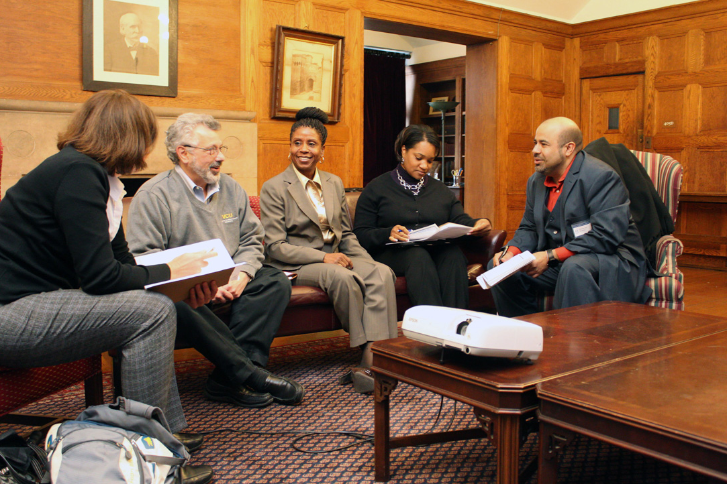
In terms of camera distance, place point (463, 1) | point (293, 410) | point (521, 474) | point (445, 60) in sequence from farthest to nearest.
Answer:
point (445, 60)
point (463, 1)
point (293, 410)
point (521, 474)

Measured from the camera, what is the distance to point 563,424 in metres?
1.31

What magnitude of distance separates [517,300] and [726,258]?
4469 millimetres

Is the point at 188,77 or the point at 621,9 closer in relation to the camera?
the point at 188,77

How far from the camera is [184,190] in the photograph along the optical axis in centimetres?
254

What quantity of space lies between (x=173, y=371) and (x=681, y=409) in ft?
4.48

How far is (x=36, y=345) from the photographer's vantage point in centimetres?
161

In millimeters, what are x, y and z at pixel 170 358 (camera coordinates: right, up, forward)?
(-568, -344, 1822)

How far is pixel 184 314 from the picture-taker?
2.25m

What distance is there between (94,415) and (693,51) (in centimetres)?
700

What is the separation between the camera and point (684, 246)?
22.0 feet

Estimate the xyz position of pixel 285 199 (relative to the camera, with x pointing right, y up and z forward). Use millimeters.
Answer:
(-381, 208, 3031)

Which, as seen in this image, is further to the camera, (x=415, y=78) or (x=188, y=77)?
(x=415, y=78)

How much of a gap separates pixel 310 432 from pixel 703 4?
21.4ft

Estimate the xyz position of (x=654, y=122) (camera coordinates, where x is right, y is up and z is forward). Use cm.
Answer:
(326, 134, 695)

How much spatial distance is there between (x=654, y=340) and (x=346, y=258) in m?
1.51

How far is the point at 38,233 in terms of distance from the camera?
65.5 inches

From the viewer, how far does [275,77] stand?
17.3 ft

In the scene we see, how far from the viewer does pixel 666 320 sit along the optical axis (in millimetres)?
2041

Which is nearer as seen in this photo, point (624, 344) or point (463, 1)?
point (624, 344)

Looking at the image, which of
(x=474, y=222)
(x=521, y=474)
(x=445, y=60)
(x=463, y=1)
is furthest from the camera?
(x=445, y=60)

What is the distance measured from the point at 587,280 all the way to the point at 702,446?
1.68 metres

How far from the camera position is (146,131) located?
180cm
